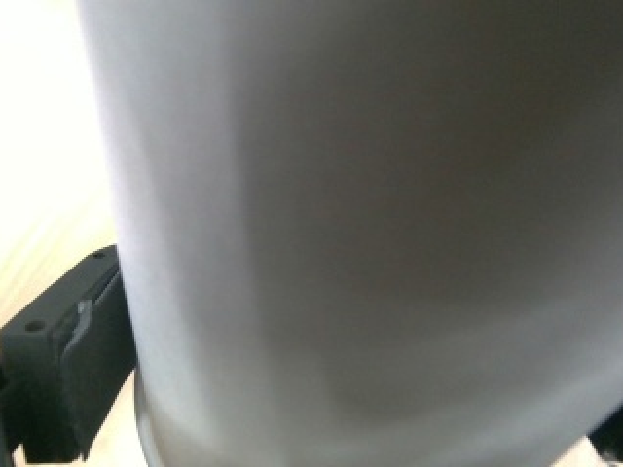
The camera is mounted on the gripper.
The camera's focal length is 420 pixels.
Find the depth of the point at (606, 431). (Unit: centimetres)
6.6
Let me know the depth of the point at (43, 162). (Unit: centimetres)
27.5
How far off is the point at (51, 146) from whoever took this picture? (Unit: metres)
0.280
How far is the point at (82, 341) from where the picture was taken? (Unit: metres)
0.066
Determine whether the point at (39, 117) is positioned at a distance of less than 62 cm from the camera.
Yes
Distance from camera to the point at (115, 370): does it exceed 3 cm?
Yes
